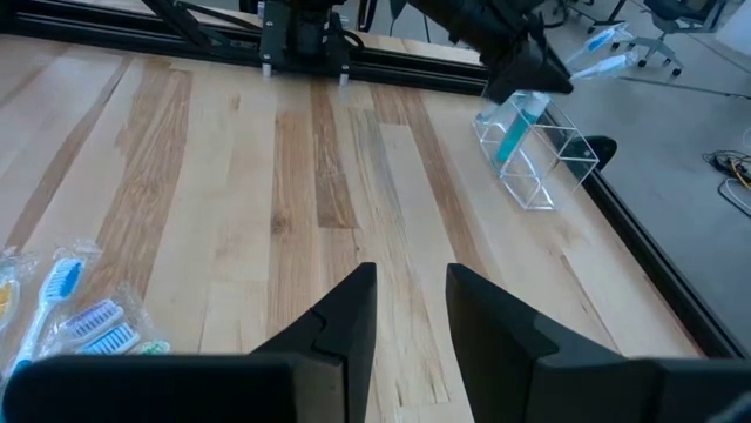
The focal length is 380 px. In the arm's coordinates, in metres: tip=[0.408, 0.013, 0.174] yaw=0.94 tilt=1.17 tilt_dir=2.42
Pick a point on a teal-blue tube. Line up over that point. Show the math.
Teal-blue tube: at (514, 129)
Going straight down, the gripper lands: below the image
Gap right in the image: about 0.192 m
Gap up in the image: about 0.344 m
Image right, in the arm's axes = (cos(yaw), sin(yaw)) = (cos(0.94), sin(0.94)) = (0.590, 0.808)
Image up, in the arm's axes = (-sin(yaw), cos(yaw)) = (-0.808, 0.590)
Move = gap right * image right + gap up * image up = 0.192 * (0.590, 0.808) + 0.344 * (-0.808, 0.590) = (-0.165, 0.358) m
Target = tip + move = (0.408, 0.013) + (-0.165, 0.358) = (0.243, 0.371) m
Distance to move = sqrt((-0.165)^2 + 0.358^2) = 0.394 m
Lined up already (within 0.02 m)? 0.394 >= 0.02, so no
